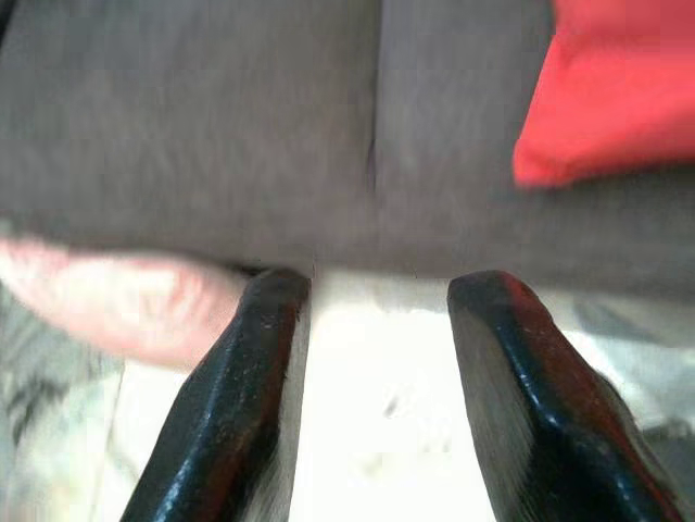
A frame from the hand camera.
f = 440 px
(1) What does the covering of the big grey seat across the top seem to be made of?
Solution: Soft woven fabric
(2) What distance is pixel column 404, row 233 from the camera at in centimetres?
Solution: 32.6 centimetres
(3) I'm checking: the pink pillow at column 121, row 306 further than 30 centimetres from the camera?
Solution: Yes
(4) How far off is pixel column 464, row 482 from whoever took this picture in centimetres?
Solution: 61.8 centimetres
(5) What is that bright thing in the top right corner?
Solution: A red pillow
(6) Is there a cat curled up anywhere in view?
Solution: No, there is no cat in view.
